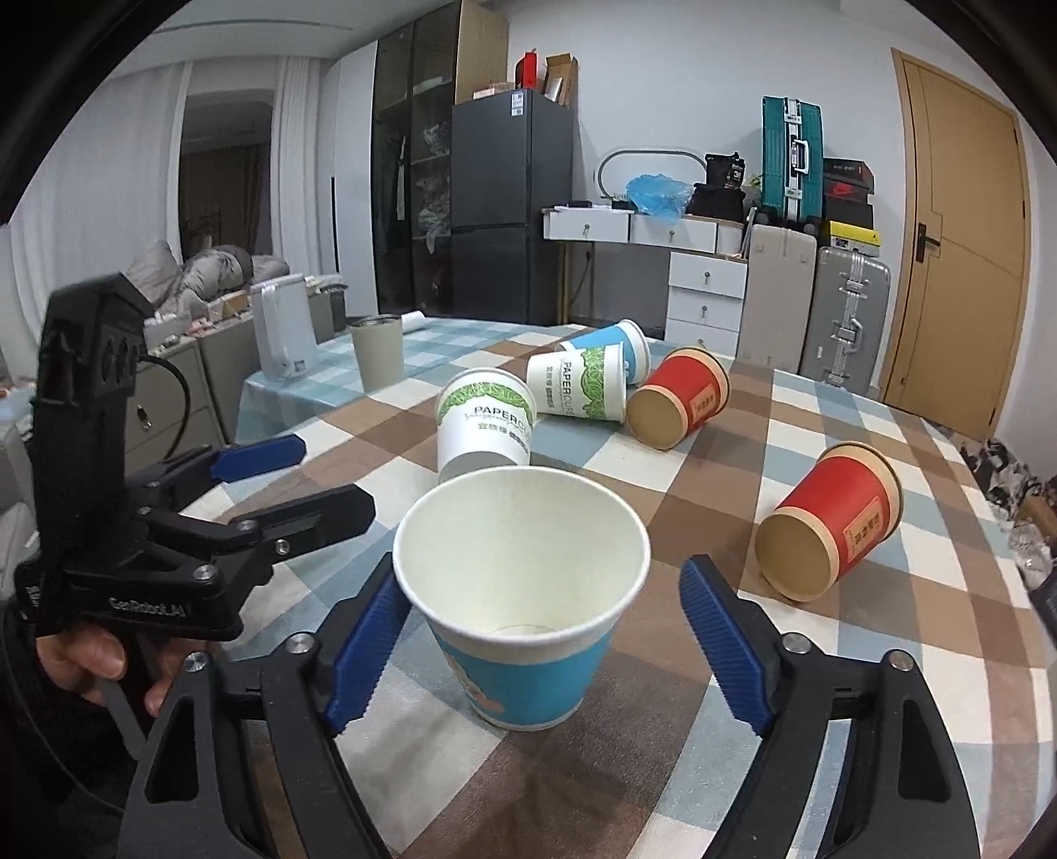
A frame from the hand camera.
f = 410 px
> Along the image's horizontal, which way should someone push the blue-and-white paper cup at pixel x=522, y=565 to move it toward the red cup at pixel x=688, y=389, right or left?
right
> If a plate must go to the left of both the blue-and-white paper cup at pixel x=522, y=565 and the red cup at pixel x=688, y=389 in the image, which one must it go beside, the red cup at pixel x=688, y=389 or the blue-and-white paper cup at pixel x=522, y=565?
the blue-and-white paper cup
